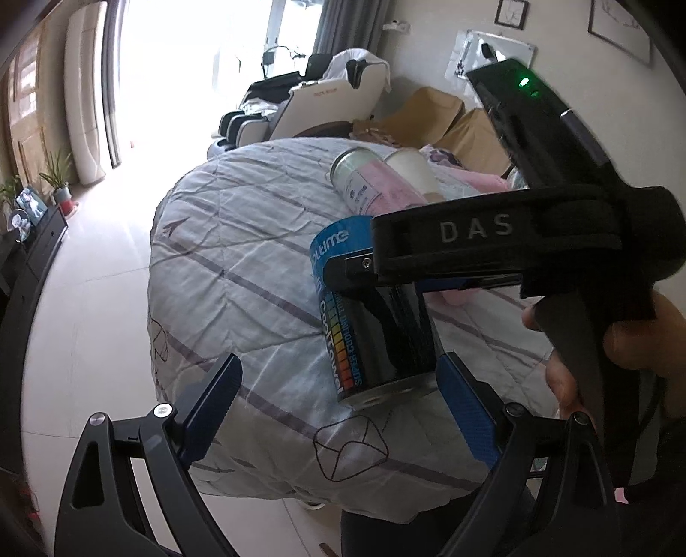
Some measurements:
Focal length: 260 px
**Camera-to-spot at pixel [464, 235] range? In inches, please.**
2.5 inches

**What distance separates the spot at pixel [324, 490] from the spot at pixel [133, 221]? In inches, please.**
66.4 inches

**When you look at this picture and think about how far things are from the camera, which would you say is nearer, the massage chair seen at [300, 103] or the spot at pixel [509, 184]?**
the spot at pixel [509, 184]

